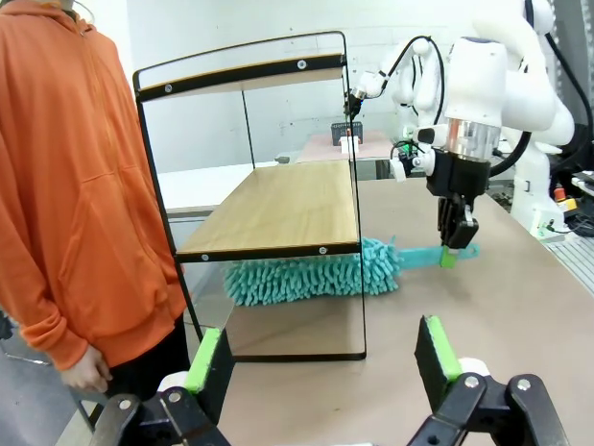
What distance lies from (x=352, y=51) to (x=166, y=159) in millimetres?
2265

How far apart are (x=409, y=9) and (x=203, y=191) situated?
308.8 centimetres

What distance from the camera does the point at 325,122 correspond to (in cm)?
353.0

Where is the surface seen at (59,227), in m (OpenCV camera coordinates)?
(-0.368, 0.006, 0.449)

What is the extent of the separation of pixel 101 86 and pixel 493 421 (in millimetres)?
690

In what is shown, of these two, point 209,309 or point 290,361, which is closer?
point 290,361

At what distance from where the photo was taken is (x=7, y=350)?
62.50 inches

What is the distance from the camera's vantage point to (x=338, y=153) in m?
2.056

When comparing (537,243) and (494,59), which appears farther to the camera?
(537,243)

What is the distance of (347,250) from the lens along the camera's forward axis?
34.4 cm

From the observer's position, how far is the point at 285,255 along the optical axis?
35.3 cm

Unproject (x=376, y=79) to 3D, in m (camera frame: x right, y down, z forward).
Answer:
(0.458, -0.826, 1.849)

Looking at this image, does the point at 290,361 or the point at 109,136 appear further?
the point at 109,136

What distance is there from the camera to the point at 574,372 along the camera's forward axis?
295 millimetres

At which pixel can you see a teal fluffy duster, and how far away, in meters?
(306,274), 0.547 meters

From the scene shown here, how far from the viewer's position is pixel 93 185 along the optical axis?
0.495 m

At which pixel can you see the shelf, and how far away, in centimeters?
(286,207), 46.4 centimeters

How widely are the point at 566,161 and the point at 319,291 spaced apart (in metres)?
2.565

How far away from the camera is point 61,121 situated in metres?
0.434
